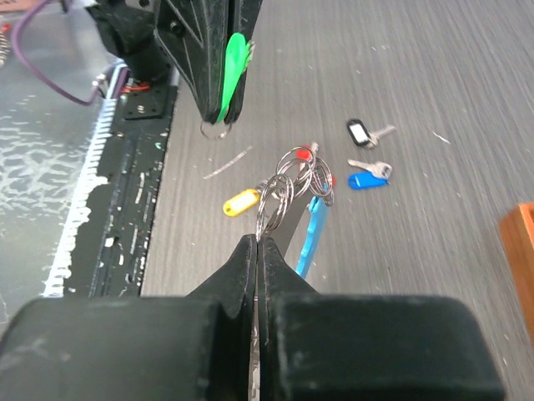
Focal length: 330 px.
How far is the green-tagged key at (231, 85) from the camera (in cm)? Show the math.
Physical size ≈ 3.9 cm
Edge pixels: (226, 114), (242, 34)
Size in pixels = √((242 − 226)² + (114 − 34)²) = 82 px
Distance = focal length × physical size / size in pixels = 330 × 3.9 / 82 = 15.7 cm
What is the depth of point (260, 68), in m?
0.53
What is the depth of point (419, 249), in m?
0.35
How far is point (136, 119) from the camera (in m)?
0.52
